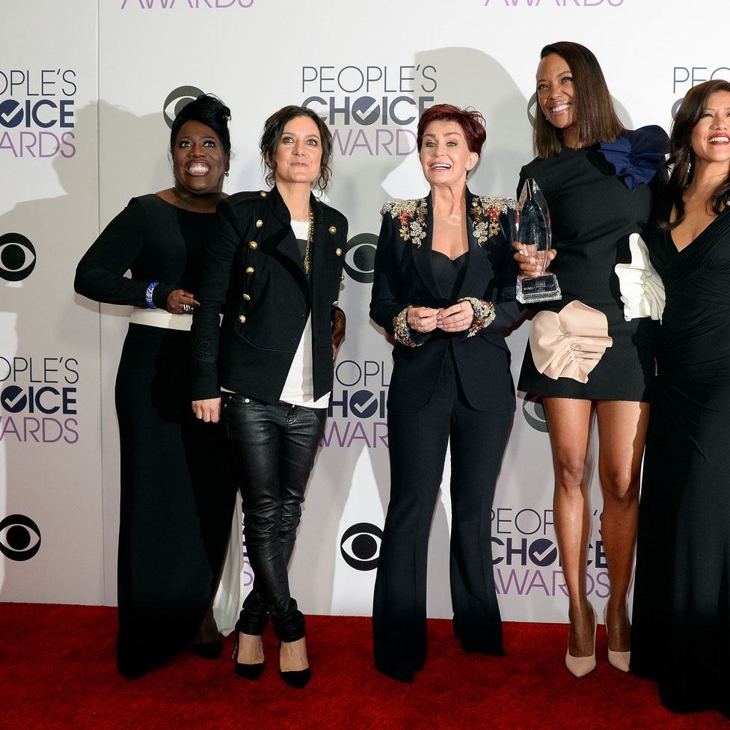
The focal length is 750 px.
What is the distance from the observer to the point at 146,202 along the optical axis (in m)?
2.73

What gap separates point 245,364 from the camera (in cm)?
246

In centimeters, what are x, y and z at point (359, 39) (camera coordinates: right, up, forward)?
(-2, 139, 319)

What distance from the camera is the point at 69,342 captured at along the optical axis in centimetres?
338

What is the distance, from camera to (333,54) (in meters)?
3.20

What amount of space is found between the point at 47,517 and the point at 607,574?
2.52 metres

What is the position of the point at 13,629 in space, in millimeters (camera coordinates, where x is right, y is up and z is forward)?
(-1468, -1103, 3111)

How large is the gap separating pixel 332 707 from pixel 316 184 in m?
2.02

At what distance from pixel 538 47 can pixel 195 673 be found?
2824 mm

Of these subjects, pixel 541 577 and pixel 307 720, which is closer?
pixel 307 720

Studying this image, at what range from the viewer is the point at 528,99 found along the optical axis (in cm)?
315

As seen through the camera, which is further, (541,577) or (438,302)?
(541,577)

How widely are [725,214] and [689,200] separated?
0.53ft

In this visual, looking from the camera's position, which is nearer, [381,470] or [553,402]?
[553,402]

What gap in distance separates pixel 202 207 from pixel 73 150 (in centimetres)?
94

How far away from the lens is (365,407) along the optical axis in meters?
3.32

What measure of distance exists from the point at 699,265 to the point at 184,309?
1722 mm

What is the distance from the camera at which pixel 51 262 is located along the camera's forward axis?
3369 mm

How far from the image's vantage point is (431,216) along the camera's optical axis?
106 inches

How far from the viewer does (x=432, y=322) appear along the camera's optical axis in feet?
8.29

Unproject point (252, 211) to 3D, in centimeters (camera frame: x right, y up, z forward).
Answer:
(-38, 52, 253)
